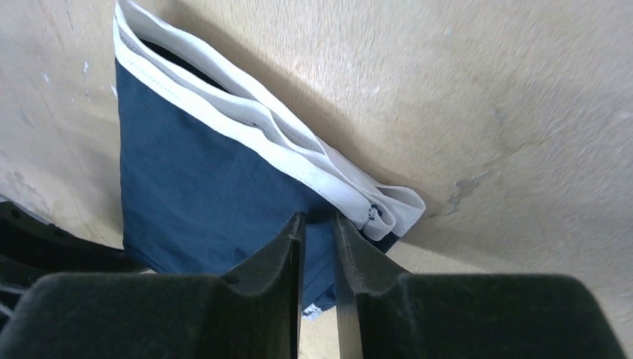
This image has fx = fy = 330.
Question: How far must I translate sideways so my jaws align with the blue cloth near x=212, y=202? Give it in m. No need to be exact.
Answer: left by 0.06 m

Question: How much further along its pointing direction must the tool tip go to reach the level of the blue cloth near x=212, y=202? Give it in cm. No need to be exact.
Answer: 3 cm

